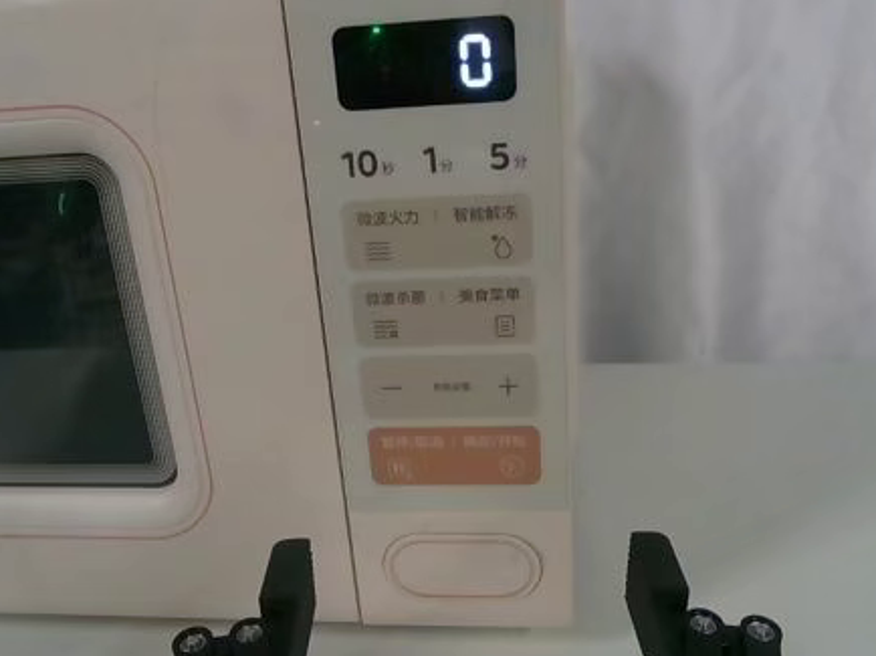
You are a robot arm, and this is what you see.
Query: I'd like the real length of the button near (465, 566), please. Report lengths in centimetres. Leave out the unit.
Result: 5.7
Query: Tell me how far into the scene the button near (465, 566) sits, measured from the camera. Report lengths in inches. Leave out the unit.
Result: 11.3
